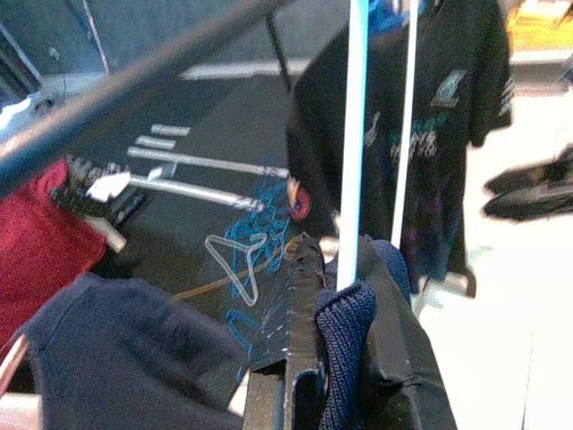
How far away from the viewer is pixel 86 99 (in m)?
0.189

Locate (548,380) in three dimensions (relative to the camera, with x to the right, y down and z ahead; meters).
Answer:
(0.601, 0.382, 0.824)

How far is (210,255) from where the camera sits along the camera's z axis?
1251 mm

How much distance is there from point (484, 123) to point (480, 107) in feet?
0.134

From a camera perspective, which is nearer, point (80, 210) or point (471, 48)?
point (471, 48)

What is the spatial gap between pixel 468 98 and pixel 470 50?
0.287 feet

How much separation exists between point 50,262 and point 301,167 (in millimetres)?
844

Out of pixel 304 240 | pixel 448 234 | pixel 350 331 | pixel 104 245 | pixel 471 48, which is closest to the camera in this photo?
pixel 350 331

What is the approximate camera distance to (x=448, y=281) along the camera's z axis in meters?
1.019

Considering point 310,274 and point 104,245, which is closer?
point 310,274

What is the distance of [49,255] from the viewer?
1.020 meters

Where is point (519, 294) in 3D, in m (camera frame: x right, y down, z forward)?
(0.625, 0.215, 0.962)

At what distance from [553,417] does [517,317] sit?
0.227 m

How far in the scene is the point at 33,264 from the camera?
992mm

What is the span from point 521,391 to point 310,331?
100.4 cm

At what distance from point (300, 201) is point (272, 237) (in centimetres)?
61.4

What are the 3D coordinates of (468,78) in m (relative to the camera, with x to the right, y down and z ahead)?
(0.296, -0.223, 0.585)

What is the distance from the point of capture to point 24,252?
0.985m

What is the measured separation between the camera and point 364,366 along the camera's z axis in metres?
0.061

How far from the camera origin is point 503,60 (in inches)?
24.35

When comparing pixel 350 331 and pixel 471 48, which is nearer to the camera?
pixel 350 331

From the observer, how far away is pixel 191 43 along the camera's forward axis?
0.748ft

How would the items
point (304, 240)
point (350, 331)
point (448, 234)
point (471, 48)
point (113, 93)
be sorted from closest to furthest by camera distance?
point (350, 331) → point (304, 240) → point (113, 93) → point (471, 48) → point (448, 234)
